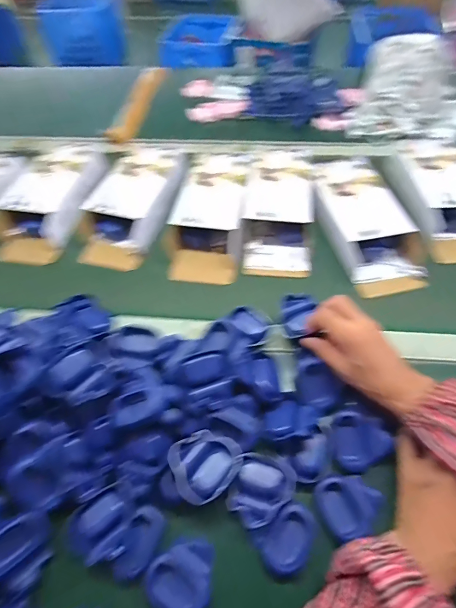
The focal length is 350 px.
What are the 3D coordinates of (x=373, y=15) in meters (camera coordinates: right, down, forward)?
(0.851, -1.685, 2.029)

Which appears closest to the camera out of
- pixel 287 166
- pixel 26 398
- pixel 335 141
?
pixel 26 398

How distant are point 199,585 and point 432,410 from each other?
265 millimetres

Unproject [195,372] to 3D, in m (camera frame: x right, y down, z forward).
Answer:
(-0.035, 0.076, 0.385)

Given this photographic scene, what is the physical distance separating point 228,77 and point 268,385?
2.713ft

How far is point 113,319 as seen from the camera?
46.3cm

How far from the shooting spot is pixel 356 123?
2.376 ft

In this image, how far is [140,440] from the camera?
0.36 metres

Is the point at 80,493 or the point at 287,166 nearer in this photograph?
the point at 80,493

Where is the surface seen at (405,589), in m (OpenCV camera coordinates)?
(0.130, 0.210, 0.255)

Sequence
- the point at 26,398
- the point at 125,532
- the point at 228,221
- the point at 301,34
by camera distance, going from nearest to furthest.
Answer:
the point at 125,532 → the point at 26,398 → the point at 228,221 → the point at 301,34

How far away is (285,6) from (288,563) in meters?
2.63

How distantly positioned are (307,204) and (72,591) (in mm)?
543

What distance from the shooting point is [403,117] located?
2.352 feet

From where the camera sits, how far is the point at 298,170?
0.59 meters

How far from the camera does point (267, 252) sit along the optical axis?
548 millimetres

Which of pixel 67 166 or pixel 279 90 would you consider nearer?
pixel 67 166

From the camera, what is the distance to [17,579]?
1.024 ft

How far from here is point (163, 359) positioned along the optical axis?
0.41 meters

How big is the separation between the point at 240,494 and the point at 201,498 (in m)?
0.04

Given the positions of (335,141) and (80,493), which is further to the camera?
(335,141)

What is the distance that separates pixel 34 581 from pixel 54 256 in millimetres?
408

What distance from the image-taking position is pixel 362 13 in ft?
6.78
